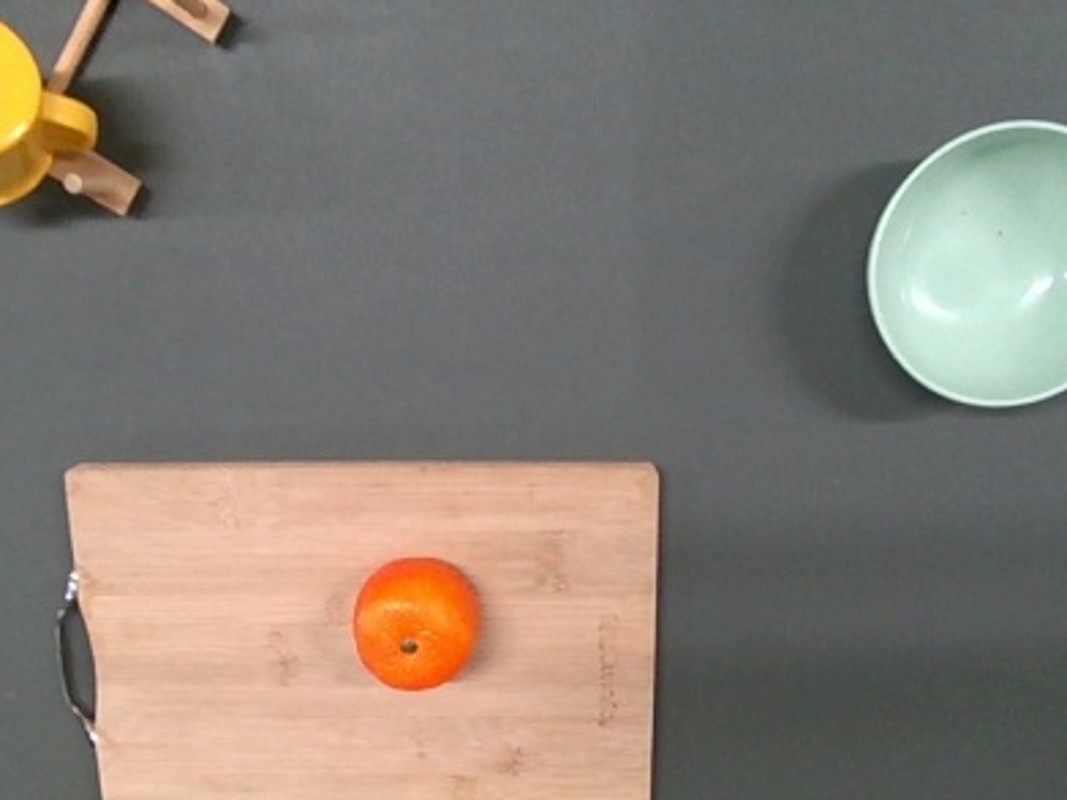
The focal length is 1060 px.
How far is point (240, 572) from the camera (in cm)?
59.8
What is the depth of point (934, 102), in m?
0.538
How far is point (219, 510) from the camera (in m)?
0.590
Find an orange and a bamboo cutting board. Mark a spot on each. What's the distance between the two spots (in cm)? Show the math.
Orange: pixel (417, 610), depth ≈ 54.5 cm
Bamboo cutting board: pixel (246, 727), depth ≈ 62.1 cm
Difference across the image ≈ 13.2 cm
Depth difference = 62.1 − 54.5 = 7.6 cm
Distance = √(difference across the image² + depth difference²) = √(13.2² + 7.6²) = 15.2 cm
